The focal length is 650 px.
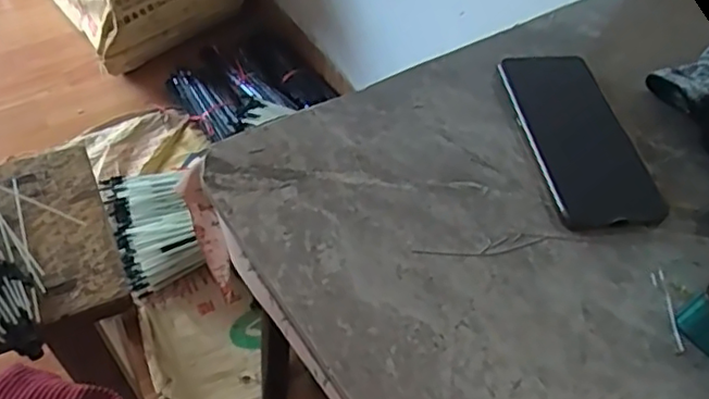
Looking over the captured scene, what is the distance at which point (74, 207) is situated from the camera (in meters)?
0.731

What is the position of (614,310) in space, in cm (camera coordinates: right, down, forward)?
(16.3, 6.9, 41.2)

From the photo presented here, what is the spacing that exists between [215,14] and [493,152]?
1.317 m

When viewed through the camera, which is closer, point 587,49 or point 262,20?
point 587,49

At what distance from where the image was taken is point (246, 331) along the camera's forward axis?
120.6 centimetres

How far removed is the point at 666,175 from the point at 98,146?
1277mm

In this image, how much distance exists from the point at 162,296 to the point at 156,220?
0.482 ft

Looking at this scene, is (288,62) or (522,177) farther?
(288,62)

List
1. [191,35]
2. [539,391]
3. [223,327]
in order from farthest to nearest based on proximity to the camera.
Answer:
1. [191,35]
2. [223,327]
3. [539,391]

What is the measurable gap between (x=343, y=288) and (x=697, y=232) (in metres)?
0.255

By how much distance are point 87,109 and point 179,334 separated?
0.689 metres

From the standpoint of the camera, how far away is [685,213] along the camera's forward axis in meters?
0.464

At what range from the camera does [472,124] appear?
499mm

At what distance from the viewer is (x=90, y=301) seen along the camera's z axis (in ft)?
2.169

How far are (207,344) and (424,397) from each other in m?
0.881

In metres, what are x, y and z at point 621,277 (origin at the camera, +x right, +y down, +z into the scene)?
(0.174, 0.051, 0.428)

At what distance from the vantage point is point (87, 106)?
155.8 cm

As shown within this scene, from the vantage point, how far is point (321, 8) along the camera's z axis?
1562 millimetres

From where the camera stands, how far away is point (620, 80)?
1.799ft

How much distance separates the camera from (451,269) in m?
0.413

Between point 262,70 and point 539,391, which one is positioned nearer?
point 539,391

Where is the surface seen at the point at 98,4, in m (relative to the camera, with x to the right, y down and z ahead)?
(-0.591, -0.449, 1.467)

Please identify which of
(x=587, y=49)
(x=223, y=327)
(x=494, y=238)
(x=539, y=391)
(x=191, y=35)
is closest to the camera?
(x=539, y=391)
